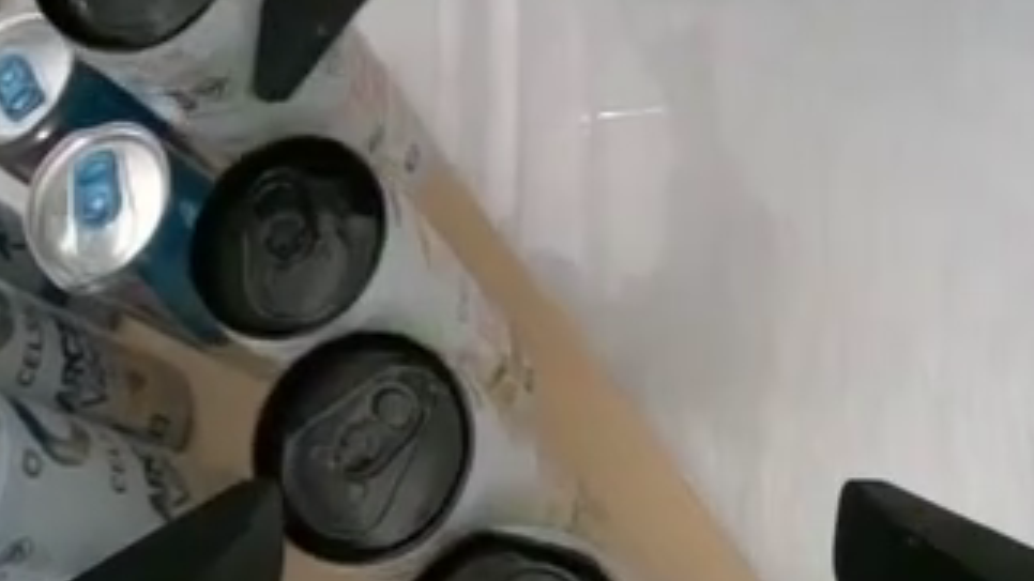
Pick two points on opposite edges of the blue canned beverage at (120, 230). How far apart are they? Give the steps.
Real size ≈ 5.6 cm
Opposite edges: (110, 123), (129, 312)
Apparent size = √((129 - 110)² + (312 - 123)²) = 190 px
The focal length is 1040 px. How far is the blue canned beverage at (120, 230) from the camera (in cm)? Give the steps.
Depth = focal length × real size / apparent size = 1040 × 5.6 / 190 = 30.7 cm
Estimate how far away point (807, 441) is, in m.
0.394
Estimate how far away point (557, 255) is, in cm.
44.7
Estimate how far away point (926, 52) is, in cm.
42.1
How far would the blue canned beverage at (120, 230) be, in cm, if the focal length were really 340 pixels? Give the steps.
Depth = focal length × real size / apparent size = 340 × 5.6 / 190 = 10.0 cm
